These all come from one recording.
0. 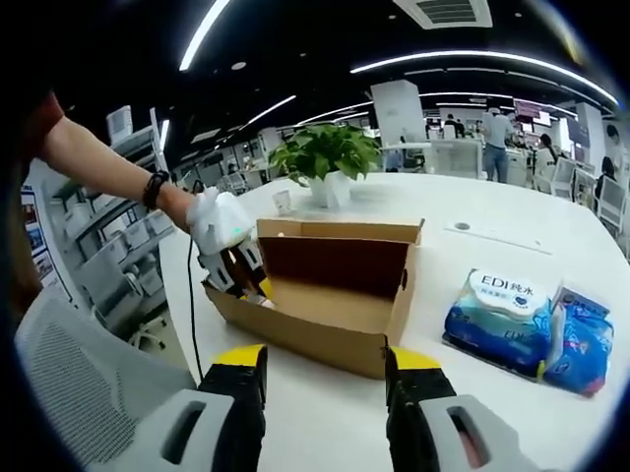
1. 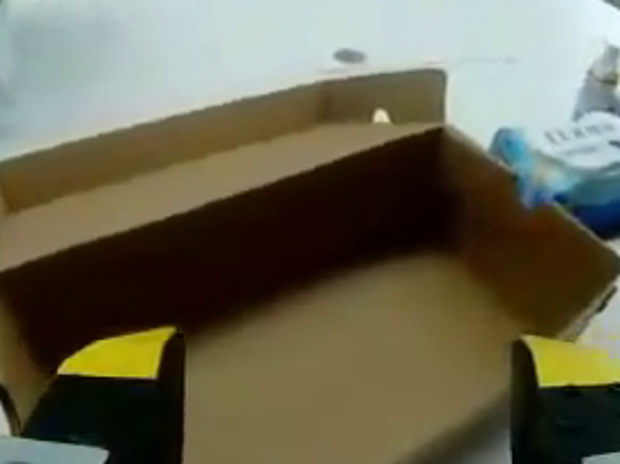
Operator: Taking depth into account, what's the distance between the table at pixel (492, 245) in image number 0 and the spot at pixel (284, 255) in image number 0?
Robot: roughly 443 mm
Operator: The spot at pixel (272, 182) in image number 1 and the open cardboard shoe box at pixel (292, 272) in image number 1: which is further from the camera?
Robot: The open cardboard shoe box at pixel (292, 272) in image number 1 is more distant.
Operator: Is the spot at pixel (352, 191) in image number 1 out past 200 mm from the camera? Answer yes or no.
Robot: Yes
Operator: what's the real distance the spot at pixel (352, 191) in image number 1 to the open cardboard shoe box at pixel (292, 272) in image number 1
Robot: 64 mm
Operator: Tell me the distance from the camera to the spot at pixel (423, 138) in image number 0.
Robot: The depth is 4343 mm.
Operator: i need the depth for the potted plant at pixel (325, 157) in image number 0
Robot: Around 600 mm.
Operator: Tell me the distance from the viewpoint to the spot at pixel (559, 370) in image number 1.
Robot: That's 91 mm.
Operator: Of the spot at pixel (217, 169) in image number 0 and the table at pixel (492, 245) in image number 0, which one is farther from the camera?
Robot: The spot at pixel (217, 169) in image number 0 is more distant.
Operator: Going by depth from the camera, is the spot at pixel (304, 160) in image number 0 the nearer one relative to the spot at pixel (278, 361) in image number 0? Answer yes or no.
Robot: No
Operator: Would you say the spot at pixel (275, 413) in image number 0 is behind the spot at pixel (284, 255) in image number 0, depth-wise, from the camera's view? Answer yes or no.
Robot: No
